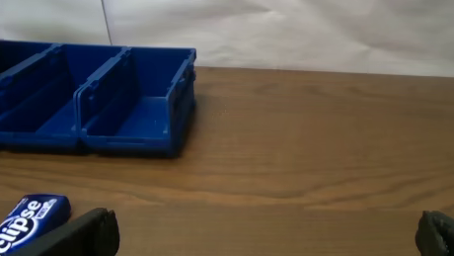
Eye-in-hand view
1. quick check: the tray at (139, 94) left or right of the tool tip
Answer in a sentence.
With respect to the fingers, the tray at (139, 94) is located on the left.
